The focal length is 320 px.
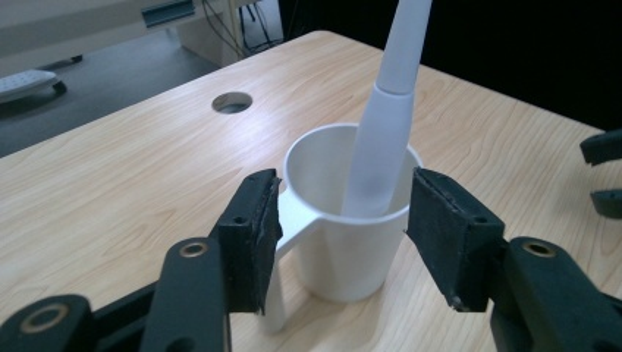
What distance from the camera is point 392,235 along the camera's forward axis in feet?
0.530

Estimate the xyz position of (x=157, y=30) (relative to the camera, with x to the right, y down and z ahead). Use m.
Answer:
(-0.610, -0.581, 1.256)

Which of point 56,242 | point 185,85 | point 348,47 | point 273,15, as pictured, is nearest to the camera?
point 56,242

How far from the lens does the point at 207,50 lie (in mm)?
1702

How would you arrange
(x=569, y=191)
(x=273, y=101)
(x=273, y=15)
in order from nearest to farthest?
1. (x=569, y=191)
2. (x=273, y=101)
3. (x=273, y=15)

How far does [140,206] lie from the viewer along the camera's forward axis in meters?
0.277

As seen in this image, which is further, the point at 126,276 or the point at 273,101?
the point at 273,101

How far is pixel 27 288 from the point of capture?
8.82 inches

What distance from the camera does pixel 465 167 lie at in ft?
1.007

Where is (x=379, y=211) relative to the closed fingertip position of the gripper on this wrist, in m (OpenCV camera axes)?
(0.028, 0.012, 0.064)

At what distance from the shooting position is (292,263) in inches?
9.27

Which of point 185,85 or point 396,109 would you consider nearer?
point 396,109

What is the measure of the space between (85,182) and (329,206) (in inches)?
9.25

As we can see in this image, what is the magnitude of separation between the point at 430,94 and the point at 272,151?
219 mm

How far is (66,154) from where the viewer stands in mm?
324

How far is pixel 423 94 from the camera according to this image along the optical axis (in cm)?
40.0

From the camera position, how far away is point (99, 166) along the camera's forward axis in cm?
31.1

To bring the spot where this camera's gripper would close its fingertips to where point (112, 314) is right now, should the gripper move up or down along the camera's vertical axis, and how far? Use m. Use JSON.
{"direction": "down", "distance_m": 0.019}

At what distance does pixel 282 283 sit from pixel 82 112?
158.3 cm

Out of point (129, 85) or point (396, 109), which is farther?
point (129, 85)

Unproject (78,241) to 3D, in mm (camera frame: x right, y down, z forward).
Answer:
(-185, 52, 252)

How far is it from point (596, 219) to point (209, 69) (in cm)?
171.7

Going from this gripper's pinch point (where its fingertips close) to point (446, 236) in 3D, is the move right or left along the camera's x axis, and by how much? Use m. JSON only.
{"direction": "right", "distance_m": 0.024}

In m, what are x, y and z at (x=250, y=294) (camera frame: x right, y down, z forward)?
(-0.014, 0.027, 0.074)

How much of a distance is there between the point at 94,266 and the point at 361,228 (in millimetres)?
210

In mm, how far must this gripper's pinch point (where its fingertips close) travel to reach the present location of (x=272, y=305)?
98
